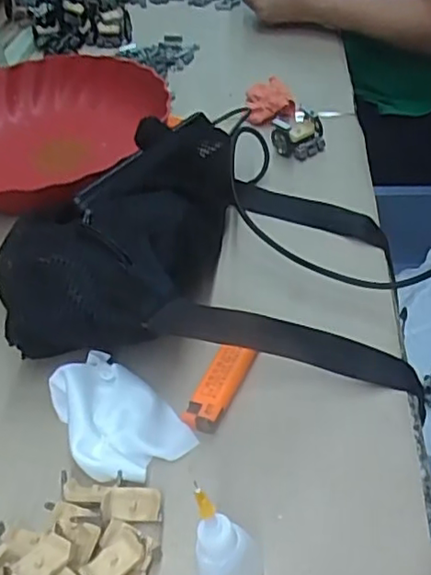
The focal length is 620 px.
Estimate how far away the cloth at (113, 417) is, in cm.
38.5
